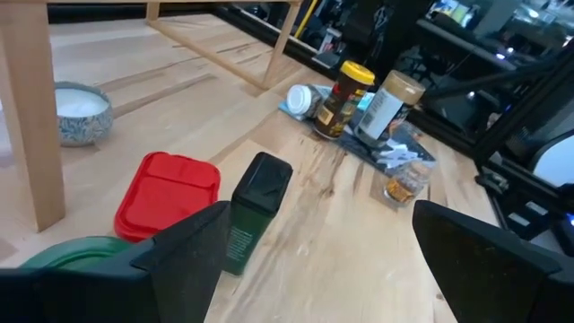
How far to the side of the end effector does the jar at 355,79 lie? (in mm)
78 mm right
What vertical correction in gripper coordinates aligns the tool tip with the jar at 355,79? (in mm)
30 mm up
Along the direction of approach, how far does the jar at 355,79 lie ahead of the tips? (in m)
0.313 m
